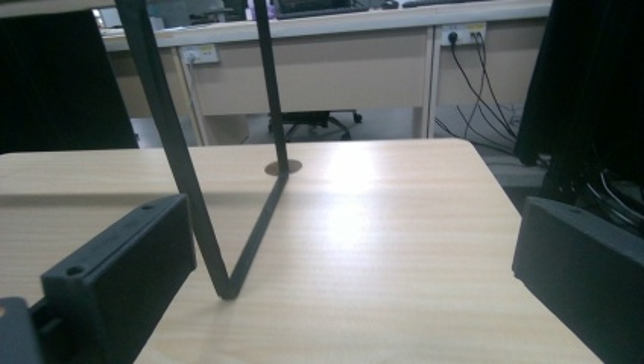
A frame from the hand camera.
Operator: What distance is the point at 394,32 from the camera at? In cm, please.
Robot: 136.3 centimeters.
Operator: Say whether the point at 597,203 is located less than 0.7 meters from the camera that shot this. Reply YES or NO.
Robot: NO.
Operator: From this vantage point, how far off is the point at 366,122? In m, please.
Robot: 2.297 meters.
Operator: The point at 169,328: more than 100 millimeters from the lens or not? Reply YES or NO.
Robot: YES.
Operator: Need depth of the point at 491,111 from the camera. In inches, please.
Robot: 59.6 inches.
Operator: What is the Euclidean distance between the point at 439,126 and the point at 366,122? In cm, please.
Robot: 53.2 centimeters.
